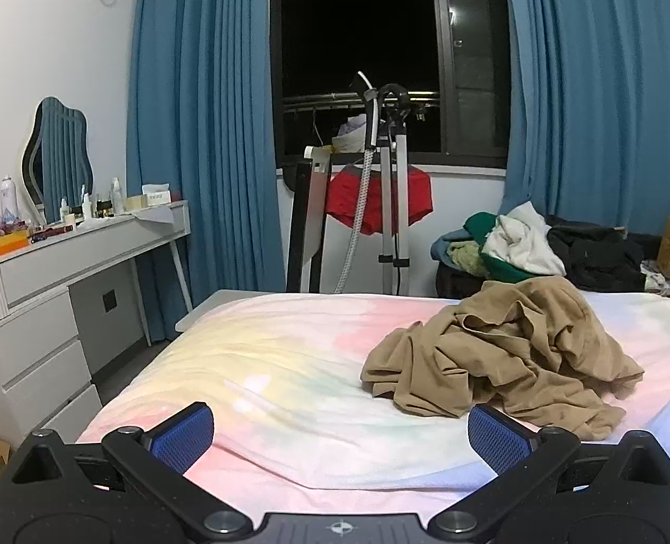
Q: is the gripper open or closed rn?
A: It's open, with the two blue-padded fingers wide apart.
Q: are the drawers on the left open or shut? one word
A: shut
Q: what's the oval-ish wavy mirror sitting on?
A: the white dressing table
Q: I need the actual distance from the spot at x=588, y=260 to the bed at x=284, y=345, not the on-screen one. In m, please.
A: ~1.130 m
